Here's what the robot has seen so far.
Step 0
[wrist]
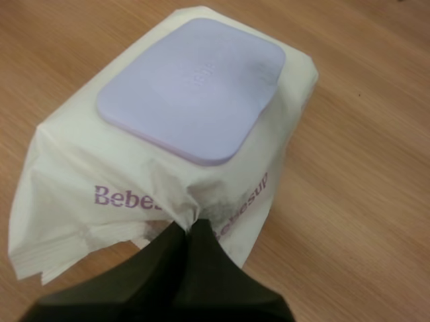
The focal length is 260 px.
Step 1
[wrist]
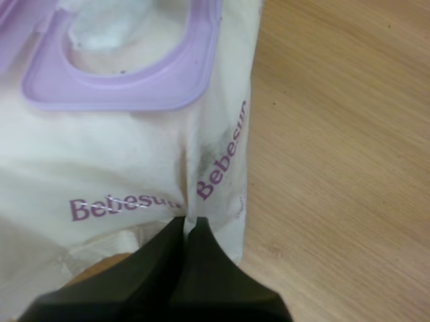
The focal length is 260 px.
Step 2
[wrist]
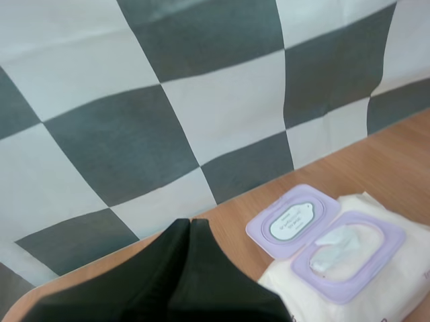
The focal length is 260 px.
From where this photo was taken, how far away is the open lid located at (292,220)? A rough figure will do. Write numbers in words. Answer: Thirty-two centimetres.
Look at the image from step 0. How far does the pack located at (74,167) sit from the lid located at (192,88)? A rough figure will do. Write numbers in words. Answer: Seven centimetres.
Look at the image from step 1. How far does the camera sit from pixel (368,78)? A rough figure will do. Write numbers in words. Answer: Twenty-two centimetres.
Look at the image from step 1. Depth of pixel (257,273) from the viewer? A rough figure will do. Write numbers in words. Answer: Fifteen centimetres.
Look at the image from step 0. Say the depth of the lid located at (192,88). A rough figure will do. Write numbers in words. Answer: Thirteen centimetres.
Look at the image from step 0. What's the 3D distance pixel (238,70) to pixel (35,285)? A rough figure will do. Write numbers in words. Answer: Sixteen centimetres.
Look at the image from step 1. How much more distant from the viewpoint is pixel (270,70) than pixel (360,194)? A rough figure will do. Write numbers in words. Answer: Three centimetres.
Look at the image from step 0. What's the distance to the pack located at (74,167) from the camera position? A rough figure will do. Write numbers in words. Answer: Eleven centimetres.
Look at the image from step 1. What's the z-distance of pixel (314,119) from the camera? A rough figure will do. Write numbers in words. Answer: Twenty centimetres.
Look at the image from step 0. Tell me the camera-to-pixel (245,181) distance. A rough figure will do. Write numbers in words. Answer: Thirteen centimetres.
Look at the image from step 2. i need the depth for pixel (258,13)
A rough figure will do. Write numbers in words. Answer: Twenty-nine centimetres.
